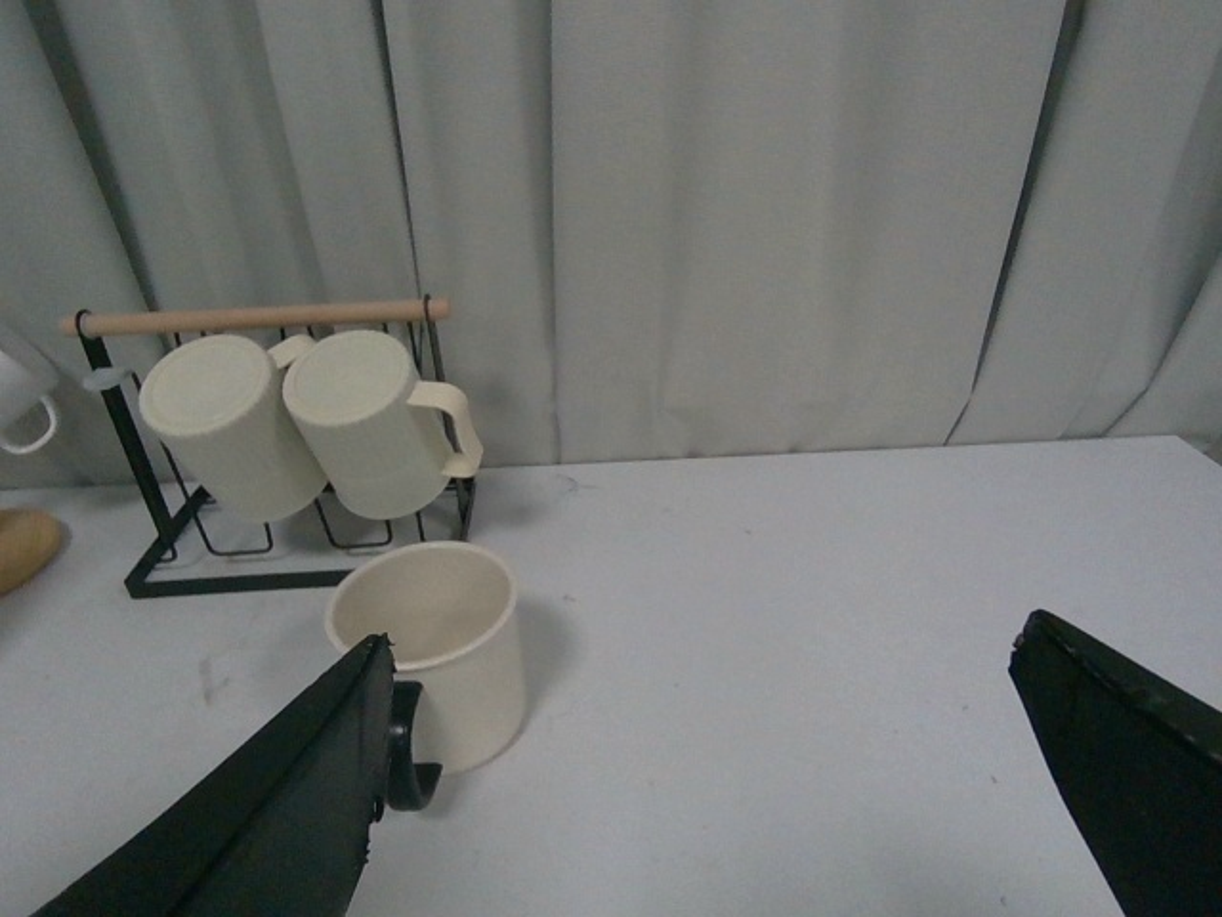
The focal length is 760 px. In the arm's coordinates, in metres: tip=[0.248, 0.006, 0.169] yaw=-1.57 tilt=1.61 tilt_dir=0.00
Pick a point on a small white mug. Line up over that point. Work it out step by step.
Small white mug: pixel (358, 400)
Going straight down, the gripper lands: below the image
Error right in the image: about -0.153 m
Error up in the image: about 0.315 m
Image right, in the arm's axes = (cos(yaw), sin(yaw)) = (cos(-1.57), sin(-1.57)) = (0.001, -1.000)
Image up, in the arm's axes = (-sin(yaw), cos(yaw)) = (1.000, 0.001)
Move = error right * image right + error up * image up = -0.153 * (0.001, -1.000) + 0.315 * (1.000, 0.001) = (0.315, 0.153) m
Goal = tip + move = (0.248, 0.006) + (0.315, 0.153) = (0.563, 0.159) m
Distance to move = sqrt(0.315^2 + 0.153^2) = 0.350 m
Already lined up (within 0.02 m)? 0.350 >= 0.02, so no
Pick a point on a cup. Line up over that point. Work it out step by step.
Cup: pixel (440, 597)
Going straight down, the gripper lands: below the image
Error right in the image: about -0.113 m
Error up in the image: about 0.273 m
Image right, in the arm's axes = (cos(yaw), sin(yaw)) = (cos(-1.57), sin(-1.57)) = (0.001, -1.000)
Image up, in the arm's axes = (-sin(yaw), cos(yaw)) = (1.000, 0.001)
Move = error right * image right + error up * image up = -0.113 * (0.001, -1.000) + 0.273 * (1.000, 0.001) = (0.273, 0.113) m
Goal = tip + move = (0.248, 0.006) + (0.273, 0.113) = (0.521, 0.119) m
Distance to move = sqrt(0.273^2 + 0.113^2) = 0.295 m
Already lined up (within 0.02 m)? 0.295 >= 0.02, so no
